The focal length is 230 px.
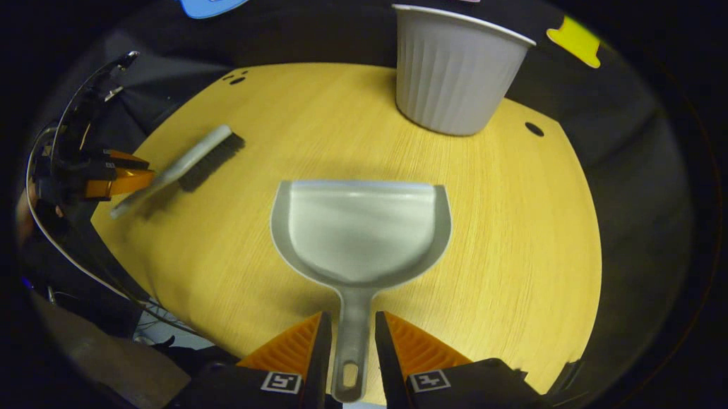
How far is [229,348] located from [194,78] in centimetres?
93.6

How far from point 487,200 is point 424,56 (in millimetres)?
241

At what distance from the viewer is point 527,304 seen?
0.204m

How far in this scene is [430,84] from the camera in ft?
0.886

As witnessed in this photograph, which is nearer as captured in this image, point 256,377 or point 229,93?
point 256,377

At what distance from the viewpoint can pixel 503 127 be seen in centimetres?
36.9

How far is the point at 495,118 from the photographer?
0.383 metres

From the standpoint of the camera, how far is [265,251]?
25.4 centimetres

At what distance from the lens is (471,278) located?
23.2 cm

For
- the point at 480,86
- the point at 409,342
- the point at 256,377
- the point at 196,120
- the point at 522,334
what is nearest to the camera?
the point at 256,377

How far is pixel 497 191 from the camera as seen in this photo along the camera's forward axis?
294 mm

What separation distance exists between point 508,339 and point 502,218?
18.3cm

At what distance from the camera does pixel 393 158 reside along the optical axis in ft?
1.069

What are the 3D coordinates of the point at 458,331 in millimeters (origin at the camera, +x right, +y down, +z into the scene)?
(110, 158, 200)

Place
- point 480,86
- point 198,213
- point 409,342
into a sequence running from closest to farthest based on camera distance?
1. point 409,342
2. point 480,86
3. point 198,213

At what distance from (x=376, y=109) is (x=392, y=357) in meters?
0.415

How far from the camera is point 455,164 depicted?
31.9 centimetres

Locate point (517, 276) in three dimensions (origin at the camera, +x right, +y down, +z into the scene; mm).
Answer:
(200, 100, 227)

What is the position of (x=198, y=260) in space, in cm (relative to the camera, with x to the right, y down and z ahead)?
(-23.4, 8.6, 24.6)

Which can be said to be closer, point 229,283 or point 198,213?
point 229,283

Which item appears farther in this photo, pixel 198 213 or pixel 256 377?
pixel 198 213

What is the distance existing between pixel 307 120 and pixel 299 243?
263mm

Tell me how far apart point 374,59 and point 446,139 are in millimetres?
363
